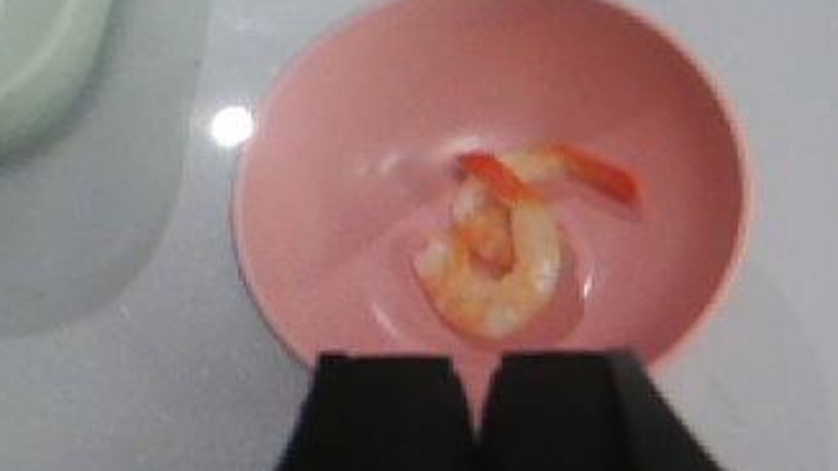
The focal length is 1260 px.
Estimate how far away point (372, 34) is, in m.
0.361
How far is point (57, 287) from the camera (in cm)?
38.7
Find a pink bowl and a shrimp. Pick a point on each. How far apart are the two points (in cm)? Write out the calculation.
Pink bowl: at (498, 62), depth ~ 37.5 cm
Shrimp: at (488, 298), depth ~ 35.7 cm
Offset across the image ~ 6.7 cm
Depth offset = 37.5 - 35.7 = 1.8 cm
Distance = sqrt(offset across the image**2 + depth offset**2) = sqrt(6.7**2 + 1.8**2) = 6.9 cm
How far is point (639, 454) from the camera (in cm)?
9.3
